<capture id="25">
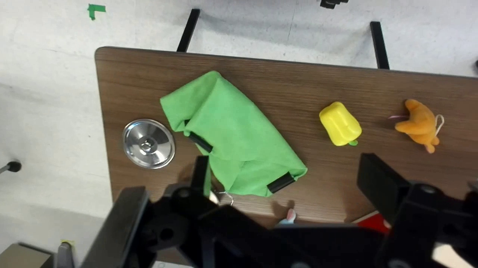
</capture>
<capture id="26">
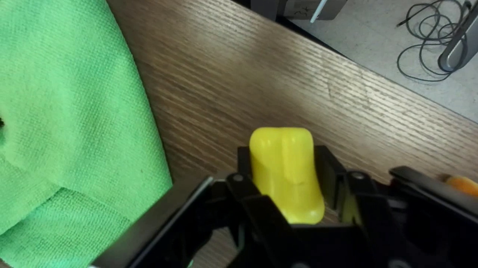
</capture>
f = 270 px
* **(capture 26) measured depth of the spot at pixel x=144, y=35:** 7.7 inches
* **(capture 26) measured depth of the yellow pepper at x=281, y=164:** 6.0 inches
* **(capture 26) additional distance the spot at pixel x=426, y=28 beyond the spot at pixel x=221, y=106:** 27.2 inches
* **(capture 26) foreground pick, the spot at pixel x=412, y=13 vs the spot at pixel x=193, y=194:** the spot at pixel x=193, y=194
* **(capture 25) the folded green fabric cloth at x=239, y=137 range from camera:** 17.5 inches
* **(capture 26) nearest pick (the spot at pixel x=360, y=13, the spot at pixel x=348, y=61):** the spot at pixel x=348, y=61
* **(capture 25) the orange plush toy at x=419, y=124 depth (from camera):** 15.1 inches
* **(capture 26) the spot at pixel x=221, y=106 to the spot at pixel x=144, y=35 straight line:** 3.0 inches
